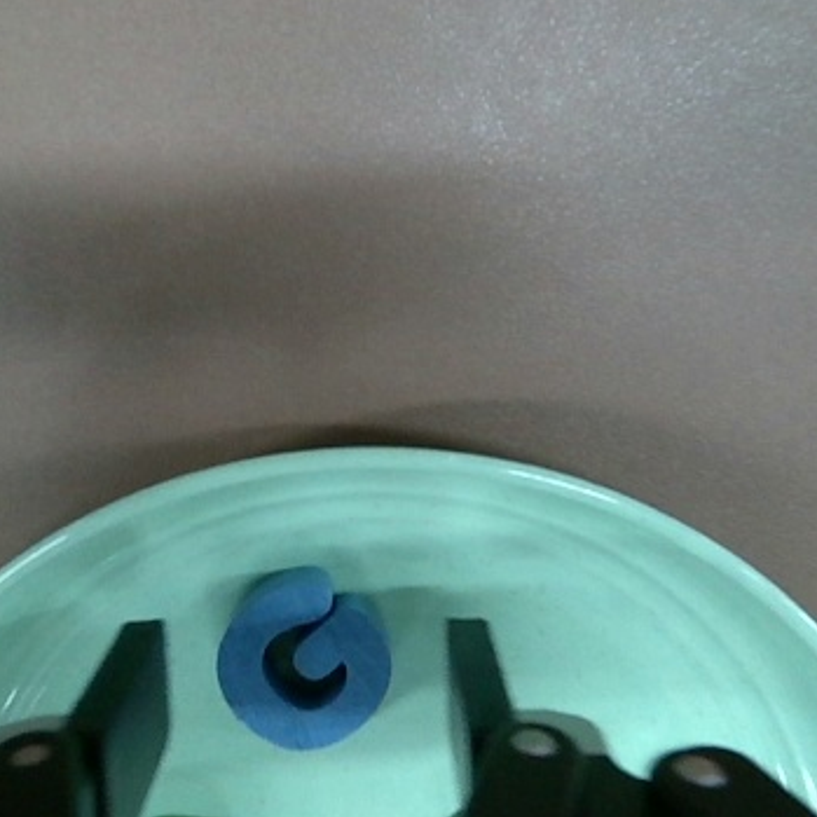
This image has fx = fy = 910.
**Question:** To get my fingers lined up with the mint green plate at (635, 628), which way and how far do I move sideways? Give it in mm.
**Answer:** Best guess: 61 mm to the right.

